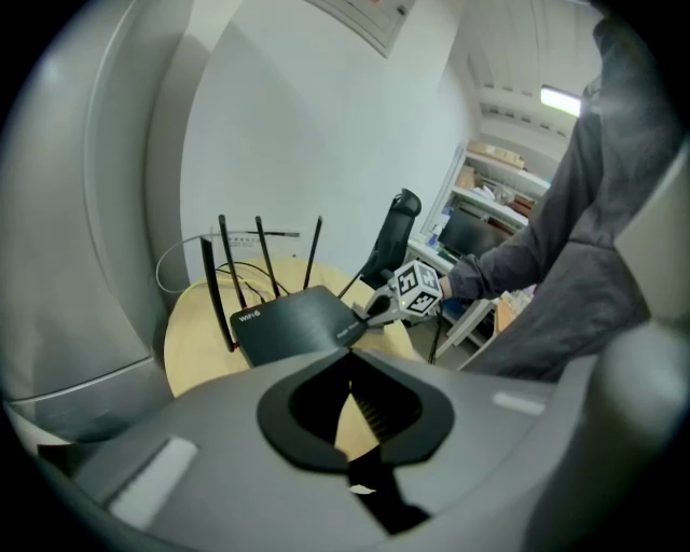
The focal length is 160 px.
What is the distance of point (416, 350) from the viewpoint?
139.4 cm

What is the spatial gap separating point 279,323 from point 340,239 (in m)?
0.55

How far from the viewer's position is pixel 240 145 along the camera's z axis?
328 mm

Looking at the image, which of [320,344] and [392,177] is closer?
[320,344]

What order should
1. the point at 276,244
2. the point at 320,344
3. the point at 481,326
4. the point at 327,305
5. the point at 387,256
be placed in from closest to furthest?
1. the point at 320,344
2. the point at 327,305
3. the point at 276,244
4. the point at 387,256
5. the point at 481,326

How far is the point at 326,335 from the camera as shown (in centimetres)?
30.1

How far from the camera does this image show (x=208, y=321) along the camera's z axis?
0.27m

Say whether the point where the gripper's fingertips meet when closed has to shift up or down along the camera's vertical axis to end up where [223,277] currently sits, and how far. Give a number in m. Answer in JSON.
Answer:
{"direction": "up", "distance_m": 0.046}

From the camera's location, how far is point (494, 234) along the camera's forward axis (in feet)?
3.28

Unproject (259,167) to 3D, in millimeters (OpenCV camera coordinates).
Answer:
(-261, -319, 397)

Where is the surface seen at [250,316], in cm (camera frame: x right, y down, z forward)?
(-18.1, 7.8, 27.5)

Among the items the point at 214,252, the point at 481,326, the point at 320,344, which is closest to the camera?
the point at 320,344

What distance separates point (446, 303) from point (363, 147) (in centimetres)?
203.4

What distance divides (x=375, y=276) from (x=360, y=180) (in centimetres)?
64.0

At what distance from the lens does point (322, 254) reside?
74.4cm

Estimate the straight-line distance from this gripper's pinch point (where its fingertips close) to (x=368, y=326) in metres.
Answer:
0.28

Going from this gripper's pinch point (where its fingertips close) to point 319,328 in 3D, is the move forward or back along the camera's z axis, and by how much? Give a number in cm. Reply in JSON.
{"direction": "forward", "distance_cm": 20.2}

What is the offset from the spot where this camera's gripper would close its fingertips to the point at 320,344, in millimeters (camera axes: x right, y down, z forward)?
(-56, 72, 168)

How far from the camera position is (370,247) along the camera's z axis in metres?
0.93

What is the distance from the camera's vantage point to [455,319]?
1.75 m

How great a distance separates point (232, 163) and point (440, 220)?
160.4 cm

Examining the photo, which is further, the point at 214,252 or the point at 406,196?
the point at 406,196

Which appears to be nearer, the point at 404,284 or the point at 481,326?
the point at 404,284

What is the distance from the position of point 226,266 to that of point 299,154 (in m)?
0.42

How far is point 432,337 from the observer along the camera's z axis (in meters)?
1.61

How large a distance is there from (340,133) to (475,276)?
617 millimetres

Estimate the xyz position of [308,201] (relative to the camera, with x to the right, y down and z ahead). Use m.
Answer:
(-0.141, -0.271, 0.558)
